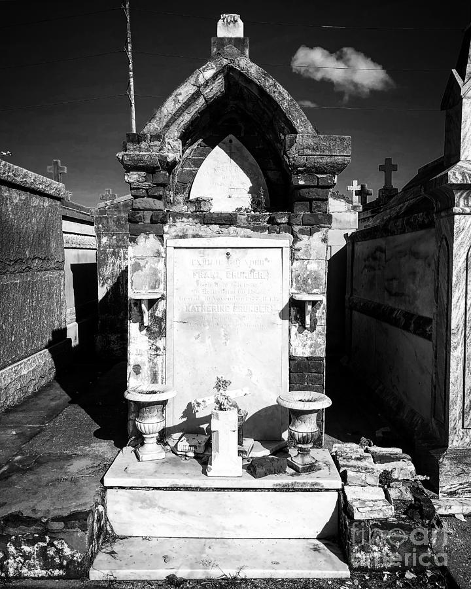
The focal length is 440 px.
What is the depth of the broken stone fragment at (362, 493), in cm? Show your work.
Endpoints: (344, 493), (384, 492)
Actual size ≈ 36.2 cm
Size in pixels = sqrt((384 - 344)^2 + (493 - 492)^2) = 40 px
Distance from the camera = focal length * actual size / size in pixels = 440 * 36.2 / 40 = 398.2 cm
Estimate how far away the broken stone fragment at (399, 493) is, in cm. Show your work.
Endpoints: (386, 490), (411, 494)
Actual size ≈ 23.8 cm
Size in pixels = sqrt((411 - 386)^2 + (494 - 490)^2) = 25 px
Distance from the camera = focal length * actual size / size in pixels = 440 * 23.8 / 25 = 418.9 cm
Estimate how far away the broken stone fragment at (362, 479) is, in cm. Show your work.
Endpoints: (341, 476), (378, 479)
Actual size ≈ 36.8 cm
Size in pixels = sqrt((378 - 341)^2 + (479 - 476)^2) = 37 px
Distance from the camera = focal length * actual size / size in pixels = 440 * 36.8 / 37 = 437.6 cm
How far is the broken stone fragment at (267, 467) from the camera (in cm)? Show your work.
Endpoints: (247, 469), (287, 462)
Actual size ≈ 39.9 cm
Size in pixels = sqrt((287 - 247)^2 + (469 - 462)^2) = 41 px
Distance from the camera = focal length * actual size / size in pixels = 440 * 39.9 / 41 = 428.2 cm
